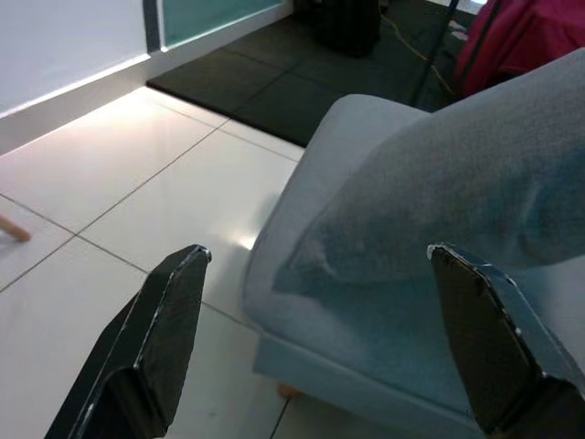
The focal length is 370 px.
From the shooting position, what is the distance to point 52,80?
101.7 centimetres

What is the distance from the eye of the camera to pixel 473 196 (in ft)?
0.769

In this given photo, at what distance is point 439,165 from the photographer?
0.837 ft

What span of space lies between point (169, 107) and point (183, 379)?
129.8 cm

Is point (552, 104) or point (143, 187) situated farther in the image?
point (143, 187)

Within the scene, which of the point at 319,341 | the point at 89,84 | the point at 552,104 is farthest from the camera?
the point at 89,84

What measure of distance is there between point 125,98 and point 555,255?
1321 millimetres

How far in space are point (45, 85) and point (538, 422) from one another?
1243mm

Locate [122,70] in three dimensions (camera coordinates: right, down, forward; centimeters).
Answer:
(-55.9, -47.4, 121.3)

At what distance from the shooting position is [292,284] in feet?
1.247

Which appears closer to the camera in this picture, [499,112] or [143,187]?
[499,112]

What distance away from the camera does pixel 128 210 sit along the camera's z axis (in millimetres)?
909

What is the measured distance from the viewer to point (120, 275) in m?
0.787

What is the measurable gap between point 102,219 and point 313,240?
0.691 m

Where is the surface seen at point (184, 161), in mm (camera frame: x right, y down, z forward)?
(-316, -160, 1073)

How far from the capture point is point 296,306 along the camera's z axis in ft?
1.210

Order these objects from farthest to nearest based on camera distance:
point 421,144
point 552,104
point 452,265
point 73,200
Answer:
point 73,200
point 421,144
point 552,104
point 452,265

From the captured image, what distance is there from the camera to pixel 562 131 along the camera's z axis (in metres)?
0.206

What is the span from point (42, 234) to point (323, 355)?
0.746 metres

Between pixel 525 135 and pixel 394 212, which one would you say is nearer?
pixel 525 135

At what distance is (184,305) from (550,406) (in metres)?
0.076

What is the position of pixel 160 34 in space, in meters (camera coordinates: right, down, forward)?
(-0.472, -0.644, 1.318)

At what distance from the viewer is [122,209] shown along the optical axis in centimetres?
90.8
